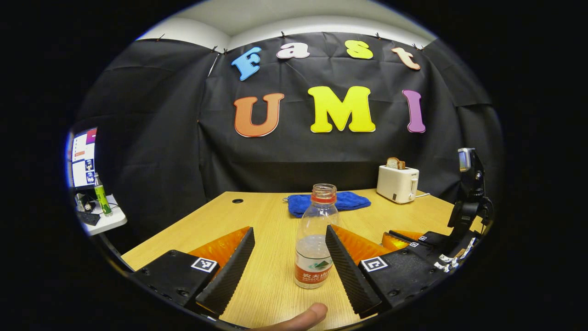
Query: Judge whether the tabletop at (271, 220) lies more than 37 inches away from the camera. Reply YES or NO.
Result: NO
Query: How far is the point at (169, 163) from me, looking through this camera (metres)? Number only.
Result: 0.546
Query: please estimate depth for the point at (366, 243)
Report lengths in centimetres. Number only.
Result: 9.7
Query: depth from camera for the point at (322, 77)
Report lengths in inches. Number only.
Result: 25.7
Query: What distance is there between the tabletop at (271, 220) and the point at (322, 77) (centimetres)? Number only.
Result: 82.8
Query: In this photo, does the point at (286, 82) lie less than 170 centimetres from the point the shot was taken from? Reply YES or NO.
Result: YES
